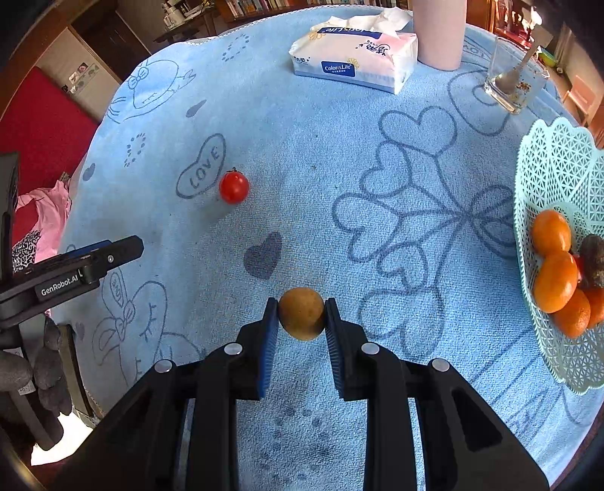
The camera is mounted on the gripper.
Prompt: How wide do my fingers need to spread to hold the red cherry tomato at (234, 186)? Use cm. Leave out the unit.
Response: 2.6

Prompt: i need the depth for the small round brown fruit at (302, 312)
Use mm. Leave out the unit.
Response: 101

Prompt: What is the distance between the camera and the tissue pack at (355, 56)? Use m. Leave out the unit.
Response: 0.159

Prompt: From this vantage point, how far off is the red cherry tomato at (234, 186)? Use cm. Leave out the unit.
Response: 17.6

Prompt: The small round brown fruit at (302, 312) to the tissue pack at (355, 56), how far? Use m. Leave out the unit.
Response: 0.222

